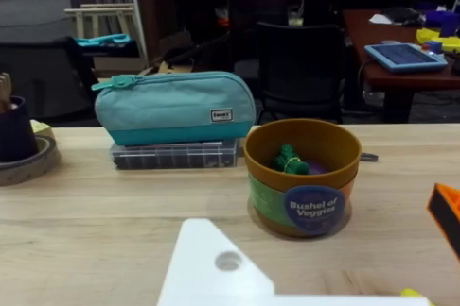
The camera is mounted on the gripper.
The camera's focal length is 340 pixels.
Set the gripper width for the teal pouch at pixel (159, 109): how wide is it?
I'd say 10.2 cm.
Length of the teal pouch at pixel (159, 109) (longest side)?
It comes to about 23.2 cm.
